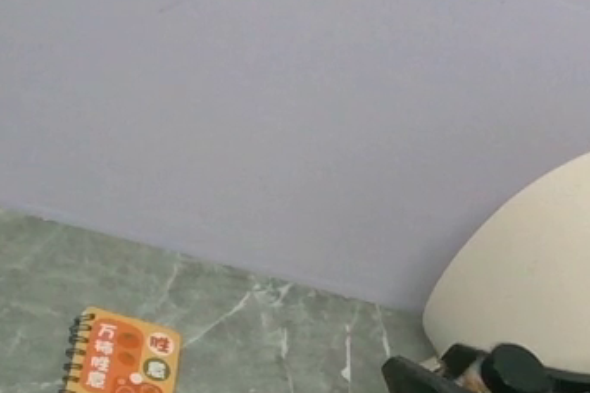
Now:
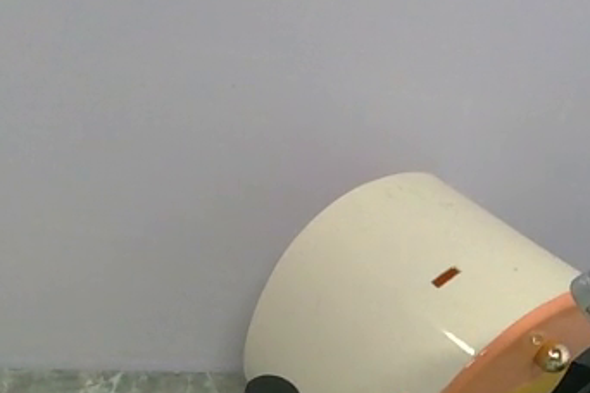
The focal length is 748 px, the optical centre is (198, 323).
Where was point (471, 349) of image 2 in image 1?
out of view
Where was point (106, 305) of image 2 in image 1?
[294, 213]
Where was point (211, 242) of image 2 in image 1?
[424, 170]
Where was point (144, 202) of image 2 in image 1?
[366, 112]
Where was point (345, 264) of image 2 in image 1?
[581, 227]
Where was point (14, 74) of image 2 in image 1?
out of view
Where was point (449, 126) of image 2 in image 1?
out of view
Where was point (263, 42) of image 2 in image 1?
out of view
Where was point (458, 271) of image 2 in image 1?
out of view
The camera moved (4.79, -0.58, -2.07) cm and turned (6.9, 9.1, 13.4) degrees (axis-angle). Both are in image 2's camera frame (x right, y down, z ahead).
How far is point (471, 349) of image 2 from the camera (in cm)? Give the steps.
In image 1: out of view, so can't triangulate
Depth: about 47.0 cm
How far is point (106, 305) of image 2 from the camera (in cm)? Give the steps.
In image 1: (294, 213)
Lens distortion: small
With the camera's turn undone = (294, 213) rotated by (-6.9, -9.1, -13.4) degrees = (158, 298)
Shift in x = 158 - 106 = 52 px
Pixels from centre = 158 - 198 = -40 px
Depth = (focal length * move right - pixels from centre * move ahead) / shift = (748 * 4.79 - (-40) * (-2.07)) / 52 = (3582.92 - 82.8) / 52 = 3500.12 / 52 = 67.3 cm
